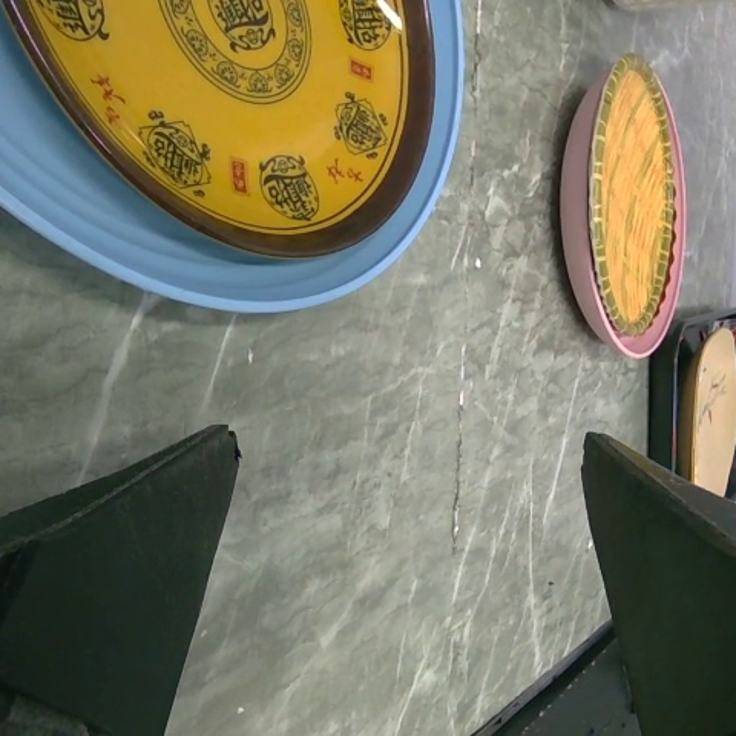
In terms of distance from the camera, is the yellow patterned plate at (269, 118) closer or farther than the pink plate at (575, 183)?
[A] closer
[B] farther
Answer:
A
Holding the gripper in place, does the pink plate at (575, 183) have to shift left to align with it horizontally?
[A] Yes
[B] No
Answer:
A
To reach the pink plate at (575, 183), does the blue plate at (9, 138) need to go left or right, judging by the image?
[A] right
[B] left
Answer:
A
